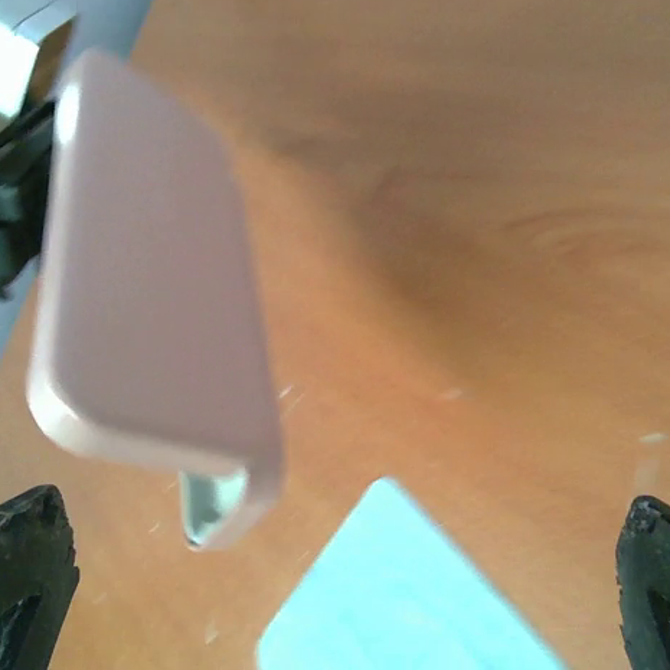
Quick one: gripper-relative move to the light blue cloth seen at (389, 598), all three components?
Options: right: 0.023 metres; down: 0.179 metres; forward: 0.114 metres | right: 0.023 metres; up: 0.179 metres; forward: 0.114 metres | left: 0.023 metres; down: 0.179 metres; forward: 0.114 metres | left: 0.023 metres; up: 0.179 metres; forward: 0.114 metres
right: 0.023 metres; down: 0.179 metres; forward: 0.114 metres
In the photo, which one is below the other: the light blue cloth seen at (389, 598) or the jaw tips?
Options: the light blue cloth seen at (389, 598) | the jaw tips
the light blue cloth seen at (389, 598)
